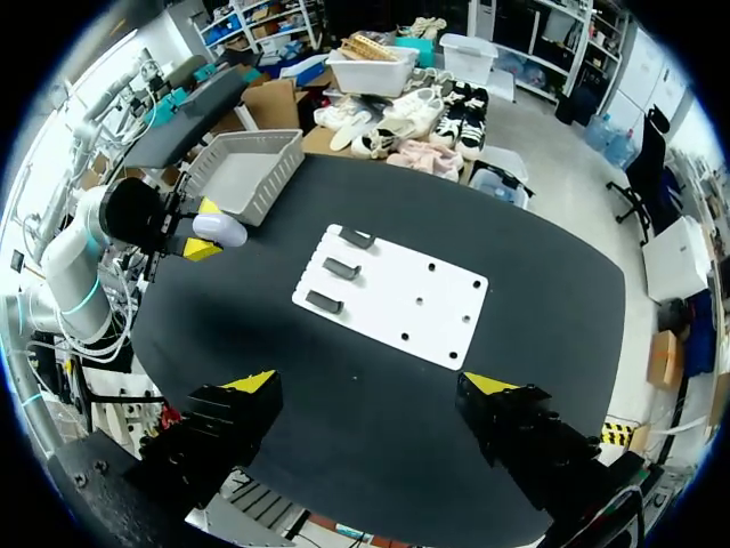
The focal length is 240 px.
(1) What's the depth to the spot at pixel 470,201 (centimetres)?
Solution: About 42.7 cm.
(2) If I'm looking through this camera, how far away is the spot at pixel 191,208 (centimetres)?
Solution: I'd say 19.1 cm.
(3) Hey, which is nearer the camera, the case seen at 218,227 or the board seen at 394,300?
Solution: The nearer one is the case.
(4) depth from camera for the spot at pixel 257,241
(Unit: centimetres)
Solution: The camera is 45.7 cm from the spot at pixel 257,241.
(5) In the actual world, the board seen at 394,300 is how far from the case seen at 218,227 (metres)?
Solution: Looks like 0.275 m.
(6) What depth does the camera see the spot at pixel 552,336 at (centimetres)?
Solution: Somewhere near 33.1 cm.
